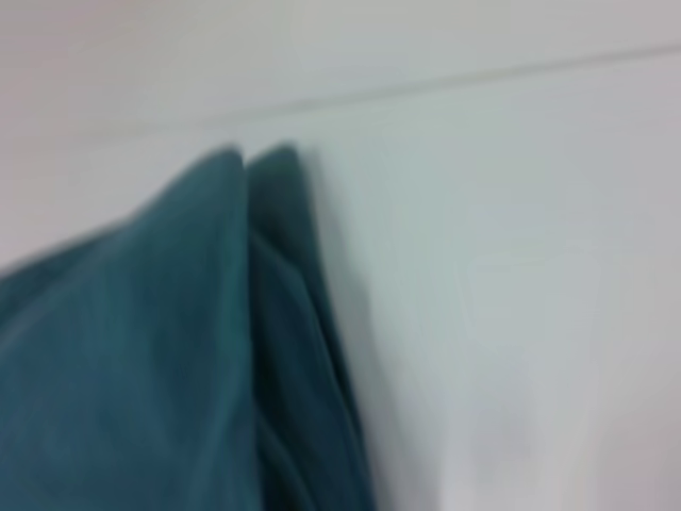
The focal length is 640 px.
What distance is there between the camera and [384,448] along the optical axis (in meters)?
0.260

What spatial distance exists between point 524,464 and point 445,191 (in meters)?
0.128

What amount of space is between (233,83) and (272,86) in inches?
1.14

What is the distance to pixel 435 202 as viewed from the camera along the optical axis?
30.5 centimetres

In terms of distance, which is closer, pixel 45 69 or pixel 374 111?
pixel 374 111

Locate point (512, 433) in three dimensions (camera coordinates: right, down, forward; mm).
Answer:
(63, 67, 248)

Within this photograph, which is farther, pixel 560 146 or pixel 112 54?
pixel 112 54

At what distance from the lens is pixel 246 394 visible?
27.2 cm

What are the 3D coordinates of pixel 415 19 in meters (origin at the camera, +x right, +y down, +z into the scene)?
(0.038, -0.134, 0.365)

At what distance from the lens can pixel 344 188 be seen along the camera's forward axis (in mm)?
328

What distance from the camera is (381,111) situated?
34.2 cm

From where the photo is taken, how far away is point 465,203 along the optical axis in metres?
0.299

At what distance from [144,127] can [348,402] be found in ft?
0.763

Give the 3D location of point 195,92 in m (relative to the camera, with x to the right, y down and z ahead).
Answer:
(-0.094, -0.103, 0.403)

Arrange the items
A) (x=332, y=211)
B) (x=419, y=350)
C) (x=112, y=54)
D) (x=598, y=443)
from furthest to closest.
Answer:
(x=112, y=54), (x=332, y=211), (x=419, y=350), (x=598, y=443)

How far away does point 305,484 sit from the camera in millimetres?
262

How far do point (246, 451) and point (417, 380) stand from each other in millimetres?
76

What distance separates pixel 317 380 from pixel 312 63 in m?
0.194

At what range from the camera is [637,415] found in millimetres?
235

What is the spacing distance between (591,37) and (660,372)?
16.9 cm

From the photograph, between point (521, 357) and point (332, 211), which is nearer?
point (521, 357)

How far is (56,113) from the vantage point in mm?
443

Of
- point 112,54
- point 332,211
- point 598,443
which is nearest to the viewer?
point 598,443
